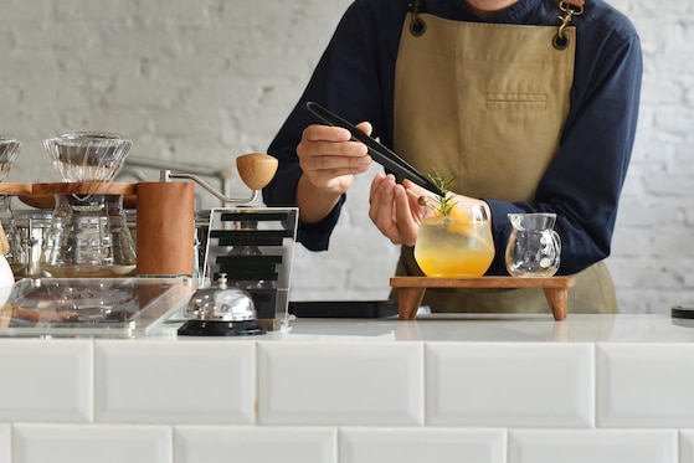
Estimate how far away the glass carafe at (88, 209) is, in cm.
227.6
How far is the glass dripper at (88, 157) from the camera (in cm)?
227.9
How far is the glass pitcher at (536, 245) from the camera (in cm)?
236.3
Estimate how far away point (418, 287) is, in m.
2.301
